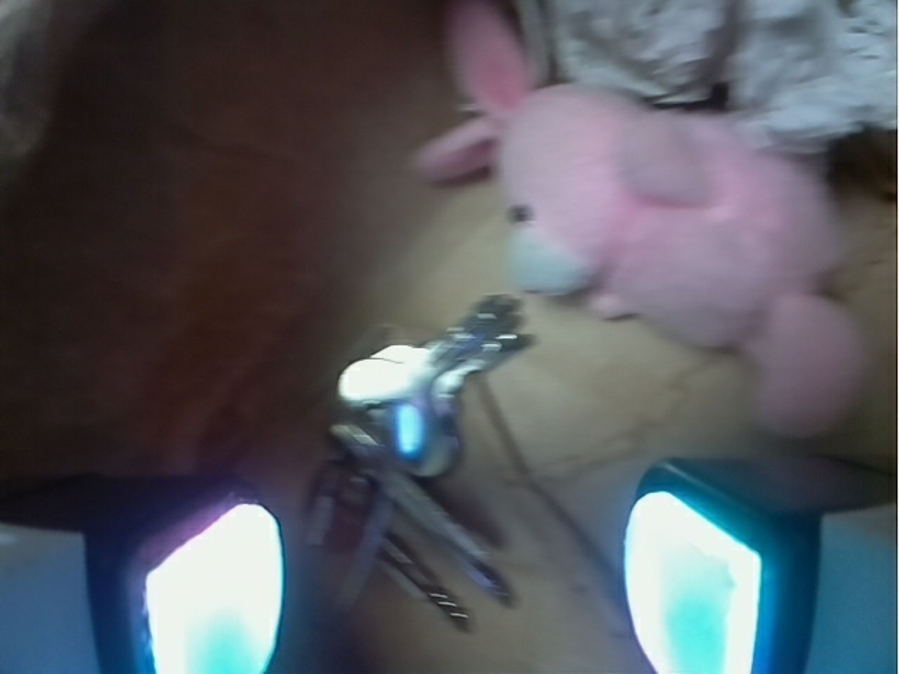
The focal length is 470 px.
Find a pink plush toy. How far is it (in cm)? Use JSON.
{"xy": [694, 230], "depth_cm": 7.3}
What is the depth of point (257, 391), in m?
0.14
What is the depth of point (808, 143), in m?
0.06
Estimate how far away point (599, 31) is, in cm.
8.3
